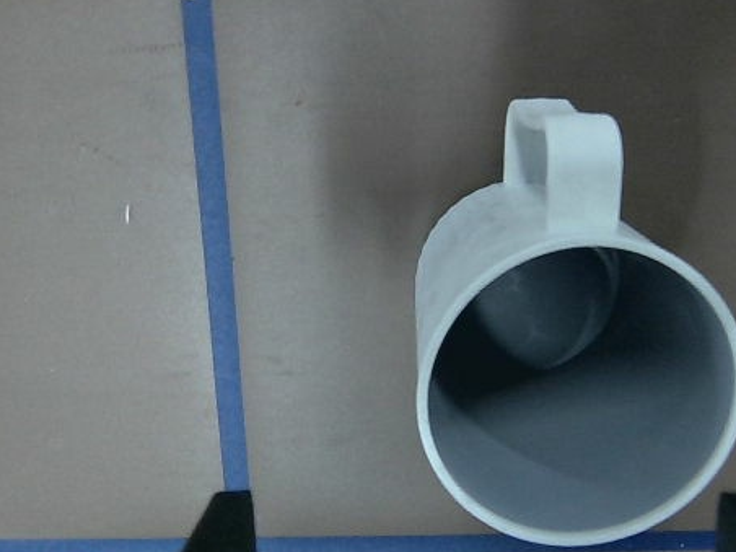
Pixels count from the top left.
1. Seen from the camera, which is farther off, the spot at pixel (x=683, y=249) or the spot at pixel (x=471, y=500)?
The spot at pixel (x=683, y=249)
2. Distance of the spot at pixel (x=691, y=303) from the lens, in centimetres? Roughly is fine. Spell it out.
Twenty centimetres
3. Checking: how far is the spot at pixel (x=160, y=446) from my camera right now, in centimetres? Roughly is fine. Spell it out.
Thirty centimetres
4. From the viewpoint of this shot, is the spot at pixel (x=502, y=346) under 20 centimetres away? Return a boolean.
False
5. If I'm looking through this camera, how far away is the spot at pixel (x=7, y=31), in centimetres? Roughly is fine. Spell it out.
Twenty-five centimetres
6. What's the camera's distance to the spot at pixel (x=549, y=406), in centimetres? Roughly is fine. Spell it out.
Twenty-six centimetres
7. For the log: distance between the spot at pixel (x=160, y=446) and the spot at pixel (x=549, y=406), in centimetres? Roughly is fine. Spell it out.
Fifteen centimetres
